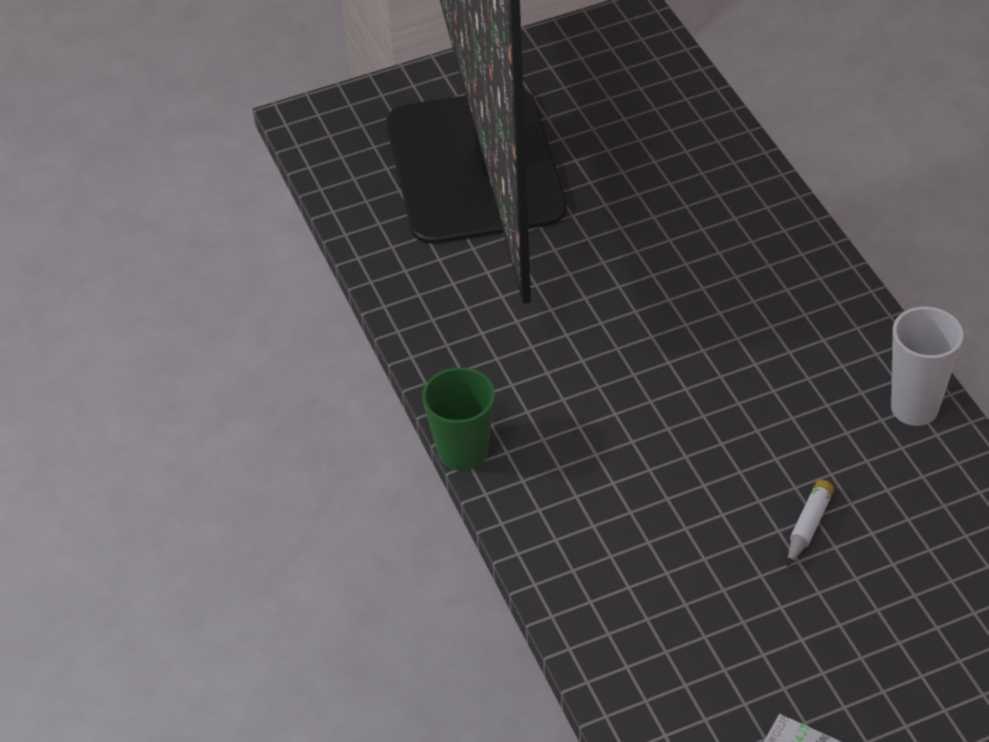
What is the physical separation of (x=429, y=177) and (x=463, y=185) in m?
0.039

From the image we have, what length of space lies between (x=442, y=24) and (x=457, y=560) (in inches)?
32.60

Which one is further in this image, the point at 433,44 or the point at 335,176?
the point at 433,44

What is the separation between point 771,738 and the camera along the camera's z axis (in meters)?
1.775

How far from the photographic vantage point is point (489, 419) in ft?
6.459

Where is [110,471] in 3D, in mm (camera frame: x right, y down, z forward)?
(-529, 139, 2872)

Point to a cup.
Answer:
(460,415)

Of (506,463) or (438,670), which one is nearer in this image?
(506,463)

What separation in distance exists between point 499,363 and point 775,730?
0.508 meters

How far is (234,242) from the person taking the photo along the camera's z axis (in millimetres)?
3159

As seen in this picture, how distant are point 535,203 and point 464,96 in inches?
7.61

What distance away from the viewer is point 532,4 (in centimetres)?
311.8

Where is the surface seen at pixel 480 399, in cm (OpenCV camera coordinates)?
(-1.4, 2.7, 199.8)

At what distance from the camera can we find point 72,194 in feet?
10.642

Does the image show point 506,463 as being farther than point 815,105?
No

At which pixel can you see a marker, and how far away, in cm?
[809, 518], 193.4 cm

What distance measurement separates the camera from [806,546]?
6.331 ft

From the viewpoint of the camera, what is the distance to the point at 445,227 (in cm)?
221.8

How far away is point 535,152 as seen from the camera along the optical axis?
2289 millimetres
